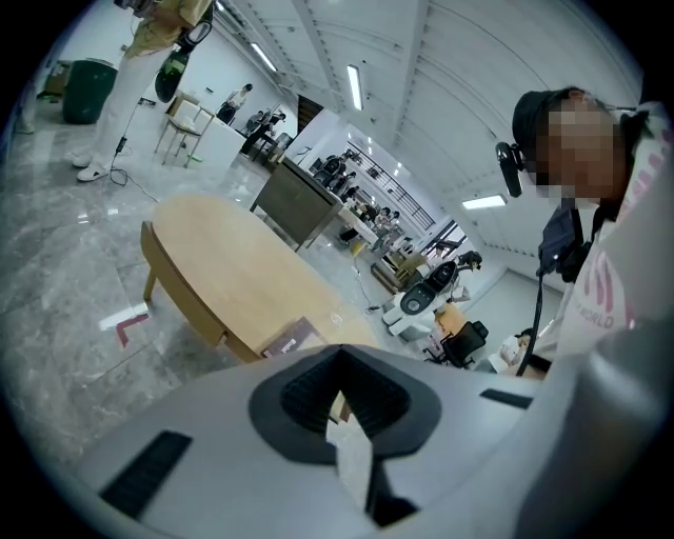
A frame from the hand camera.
1. Depth reading at pixel (x=462, y=351)?
a) 2.04 m b) 3.89 m
a
2. Pixel (x=309, y=134) or pixel (x=444, y=278), which one's closer?
a) pixel (x=444, y=278) b) pixel (x=309, y=134)
a
3. Pixel (x=260, y=132) — depth?
a) 1.80 m b) 3.04 m
b
4. Checking: how far is pixel (x=231, y=315) from my camera right now?
a) 0.66 m b) 0.32 m
b
5. Checking: how far is pixel (x=317, y=224) from my camera right now?
a) 1.53 m b) 3.29 m
a
6. Looking at this photo, what's the depth of pixel (x=323, y=223)?
a) 1.68 m b) 0.65 m c) 0.41 m d) 1.05 m
a
